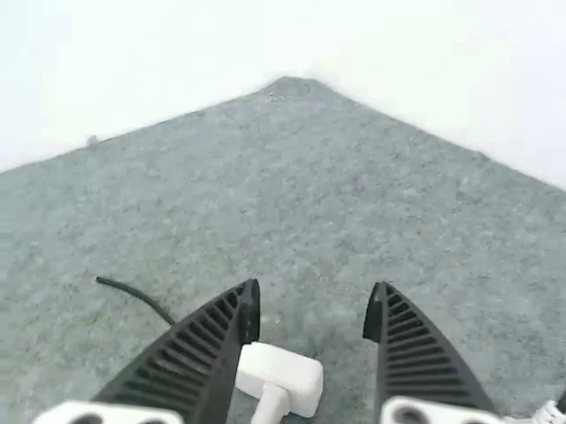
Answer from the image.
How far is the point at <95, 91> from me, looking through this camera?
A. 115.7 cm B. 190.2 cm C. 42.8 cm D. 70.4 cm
C.
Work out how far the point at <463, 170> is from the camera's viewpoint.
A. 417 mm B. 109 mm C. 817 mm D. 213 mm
A.
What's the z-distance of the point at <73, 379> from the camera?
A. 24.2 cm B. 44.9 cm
A.
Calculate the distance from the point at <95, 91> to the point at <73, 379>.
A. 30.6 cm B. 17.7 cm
A.
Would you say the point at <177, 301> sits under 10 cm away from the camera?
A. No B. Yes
A.
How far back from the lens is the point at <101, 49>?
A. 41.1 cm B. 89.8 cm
A.
